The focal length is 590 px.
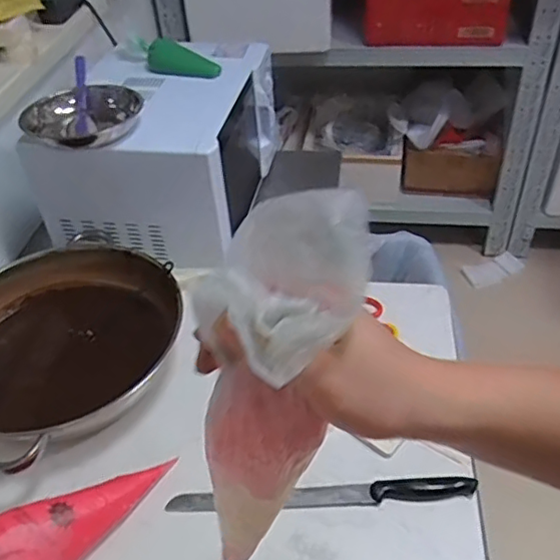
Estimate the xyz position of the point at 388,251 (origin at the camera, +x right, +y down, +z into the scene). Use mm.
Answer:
(287, -74, 1555)

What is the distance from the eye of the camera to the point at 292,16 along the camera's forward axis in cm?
167.0

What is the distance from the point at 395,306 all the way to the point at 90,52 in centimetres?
91.8

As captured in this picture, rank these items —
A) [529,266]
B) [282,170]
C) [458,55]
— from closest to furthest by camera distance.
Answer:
[282,170] → [458,55] → [529,266]

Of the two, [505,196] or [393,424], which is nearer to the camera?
[393,424]

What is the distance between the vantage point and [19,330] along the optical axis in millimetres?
1114

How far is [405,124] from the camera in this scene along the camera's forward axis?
2076 mm

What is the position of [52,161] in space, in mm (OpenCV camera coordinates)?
(-356, -185, 922)

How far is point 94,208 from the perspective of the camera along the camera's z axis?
0.983 m

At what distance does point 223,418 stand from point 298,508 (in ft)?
1.348

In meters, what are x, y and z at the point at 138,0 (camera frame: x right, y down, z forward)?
(-0.401, -0.794, 1.671)

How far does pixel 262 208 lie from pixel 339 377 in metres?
0.095

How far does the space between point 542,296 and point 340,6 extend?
1.248 meters

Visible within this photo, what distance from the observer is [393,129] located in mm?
2108

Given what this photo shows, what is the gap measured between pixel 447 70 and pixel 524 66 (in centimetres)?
22.4

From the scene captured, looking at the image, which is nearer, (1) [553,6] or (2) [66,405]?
(2) [66,405]

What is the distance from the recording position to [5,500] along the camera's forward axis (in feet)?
2.431

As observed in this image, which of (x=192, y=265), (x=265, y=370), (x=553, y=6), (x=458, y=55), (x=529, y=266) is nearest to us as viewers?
(x=265, y=370)

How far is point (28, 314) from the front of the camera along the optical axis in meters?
1.118

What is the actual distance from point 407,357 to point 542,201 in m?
2.024

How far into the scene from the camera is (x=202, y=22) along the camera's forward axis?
5.807ft

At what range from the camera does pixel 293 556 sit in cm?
66.8
